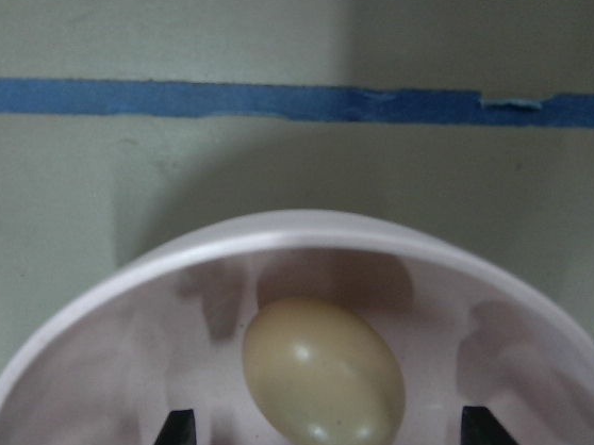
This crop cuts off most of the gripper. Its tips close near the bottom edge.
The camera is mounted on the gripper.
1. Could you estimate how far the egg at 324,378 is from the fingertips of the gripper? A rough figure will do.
~3 cm
